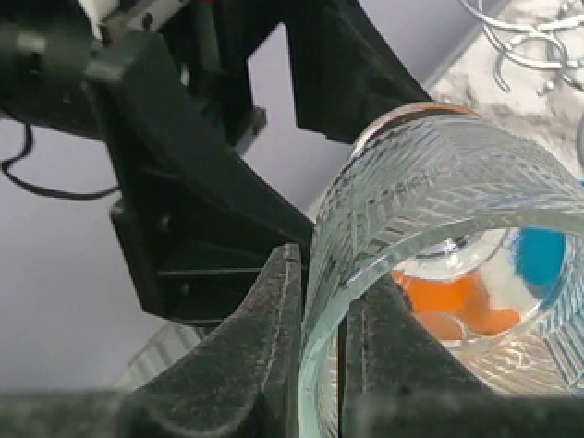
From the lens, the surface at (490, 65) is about 30 inches away.
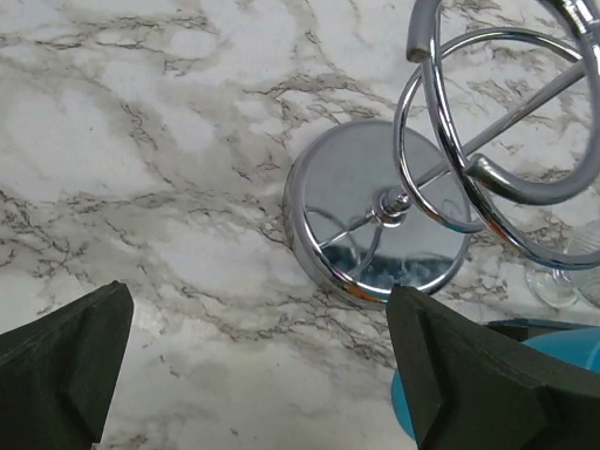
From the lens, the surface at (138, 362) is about 11 inches away.
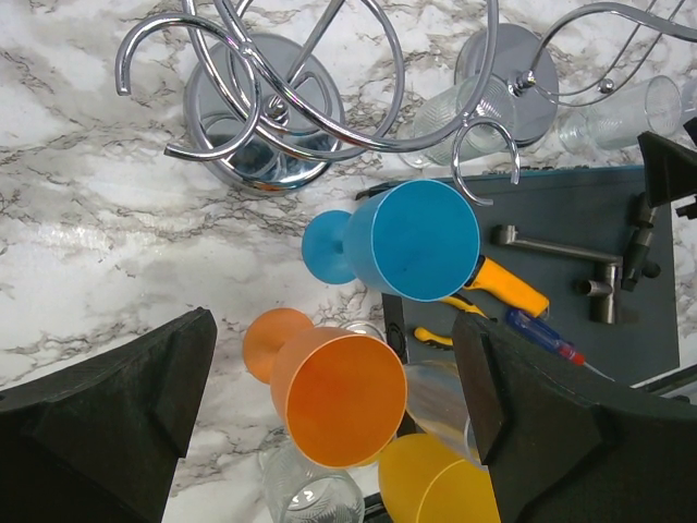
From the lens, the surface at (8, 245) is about 13 inches away.
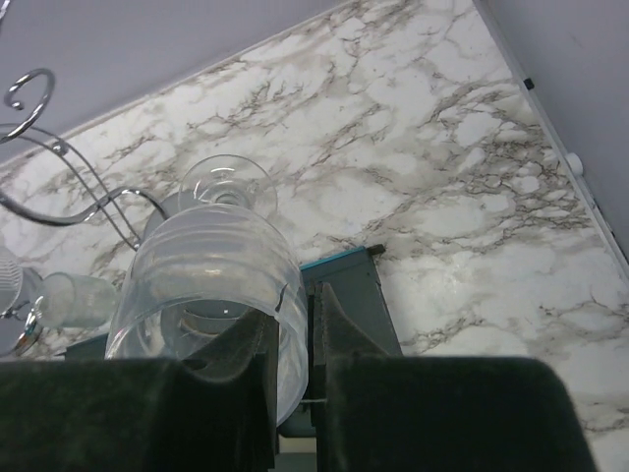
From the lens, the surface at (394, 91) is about 21 inches away.
